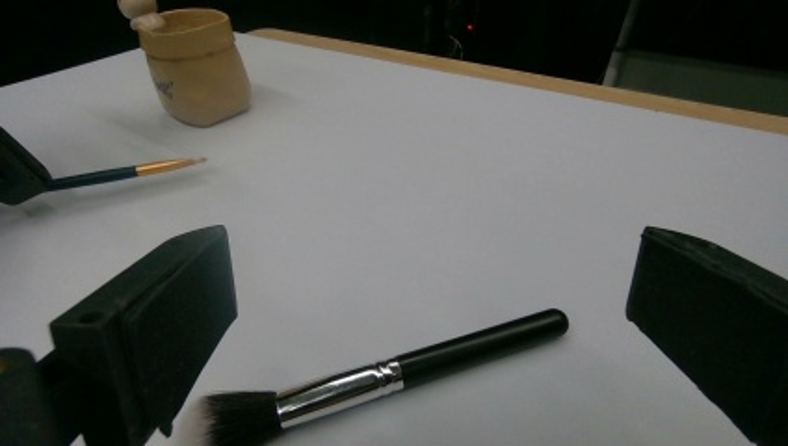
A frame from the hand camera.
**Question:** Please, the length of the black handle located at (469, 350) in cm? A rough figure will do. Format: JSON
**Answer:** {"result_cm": 7}

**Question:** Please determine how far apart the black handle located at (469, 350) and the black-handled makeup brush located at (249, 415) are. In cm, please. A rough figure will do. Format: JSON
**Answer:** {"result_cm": 8}

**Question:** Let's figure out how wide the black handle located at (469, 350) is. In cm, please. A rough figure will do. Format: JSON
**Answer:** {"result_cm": 1}

